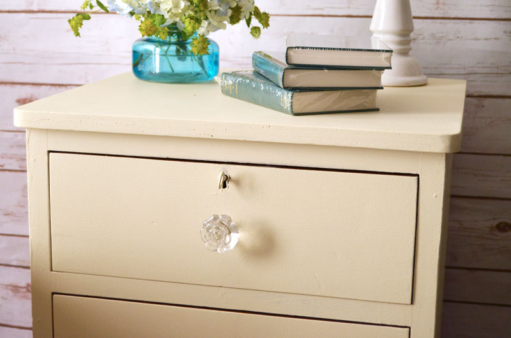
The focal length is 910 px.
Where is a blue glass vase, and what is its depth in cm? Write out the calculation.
Pixel: (173, 60)
Endpoints: (133, 56), (218, 64)
Span in the image = sqrt((218 - 133)^2 + (64 - 56)^2) = 85 px
True span ≈ 11.3 cm
Depth = focal length * true span / span in the image = 910 * 11.3 / 85 = 121.0 cm
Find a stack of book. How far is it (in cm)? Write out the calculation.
Pixel: (313, 76)
Endpoints: (221, 86), (389, 67)
Span in the image = sqrt((389 - 221)^2 + (86 - 67)^2) = 169 px
True span ≈ 18.7 cm
Depth = focal length * true span / span in the image = 910 * 18.7 / 169 = 100.7 cm
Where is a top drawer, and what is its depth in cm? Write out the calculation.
Pixel: (264, 212)
Endpoints: (52, 209), (412, 240)
Span in the image = sqrt((412 - 52)^2 + (240 - 209)^2) = 361 px
True span ≈ 39.5 cm
Depth = focal length * true span / span in the image = 910 * 39.5 / 361 = 99.6 cm
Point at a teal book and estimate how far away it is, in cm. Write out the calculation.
Pixel: (294, 97)
Endpoints: (220, 85), (377, 108)
Span in the image = sqrt((377 - 220)^2 + (108 - 85)^2) = 159 px
True span ≈ 17.7 cm
Depth = focal length * true span / span in the image = 910 * 17.7 / 159 = 101.3 cm
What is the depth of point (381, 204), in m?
0.955
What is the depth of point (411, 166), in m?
0.943
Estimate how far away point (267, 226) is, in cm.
98.7
